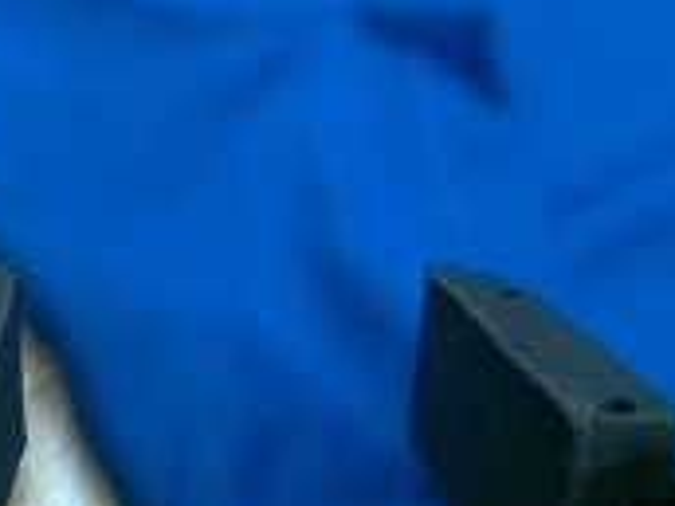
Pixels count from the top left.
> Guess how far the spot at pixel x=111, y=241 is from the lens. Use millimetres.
~127 millimetres.
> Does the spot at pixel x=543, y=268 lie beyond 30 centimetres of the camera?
No.
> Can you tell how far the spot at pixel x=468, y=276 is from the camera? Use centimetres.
~9.9 centimetres.
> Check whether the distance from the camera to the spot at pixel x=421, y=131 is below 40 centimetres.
Yes.
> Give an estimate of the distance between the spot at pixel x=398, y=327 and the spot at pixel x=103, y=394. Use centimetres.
~4.0 centimetres.
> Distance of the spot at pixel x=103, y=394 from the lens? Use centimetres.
~9.8 centimetres.
